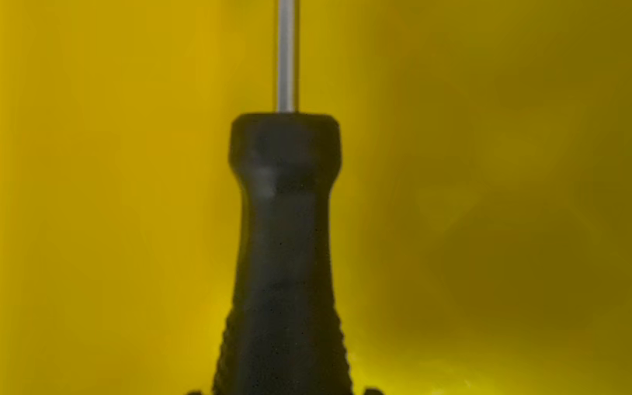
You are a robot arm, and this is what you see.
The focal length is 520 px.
Input: Figure out the depth difference between pixel <453, 91> and the closer screwdriver @ <284, 273>
[m] Number only.
Output: 0.037
Input: Figure out the depth difference between pixel <416, 54> and the closer pixel <43, 14>
[m] Number only.
Output: 0.035
Input: Figure out the depth difference between pixel <519, 173> and the closer pixel <294, 45>
[m] Number only.
Output: 0.026
Input: How far is pixel <611, 65> from where the picture was taken, in m? Number only.
Output: 0.109
Input: Estimate the distance from the camera to pixel <581, 232>. [m] Number only.
Output: 0.117
Input: Checking: how far is pixel <519, 173> from the screwdriver @ <284, 273>, in m? Number only.
Output: 0.063
